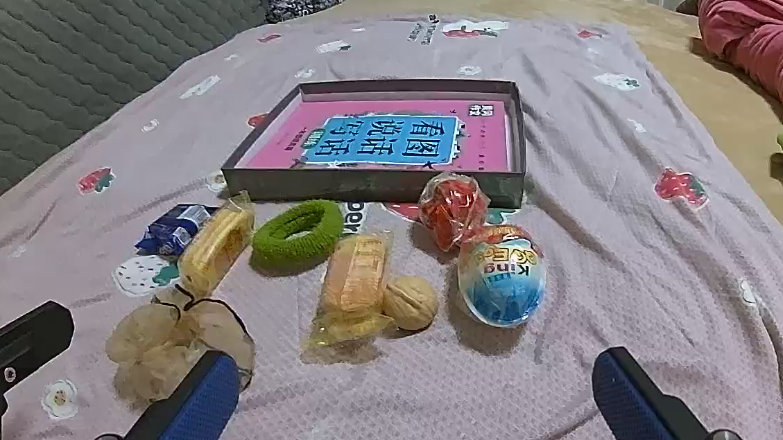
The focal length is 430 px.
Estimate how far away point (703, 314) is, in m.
0.248
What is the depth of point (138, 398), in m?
0.223
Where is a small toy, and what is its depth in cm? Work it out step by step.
Pixel: (451, 203)
Edge pixels: (425, 226), (479, 187)
Span in pixels = sqrt((479 - 425)^2 + (226 - 187)^2) = 67 px
True span: about 4.9 cm
Distance = focal length * true span / span in pixels = 430 * 4.9 / 67 = 31.4 cm
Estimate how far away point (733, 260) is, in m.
0.288
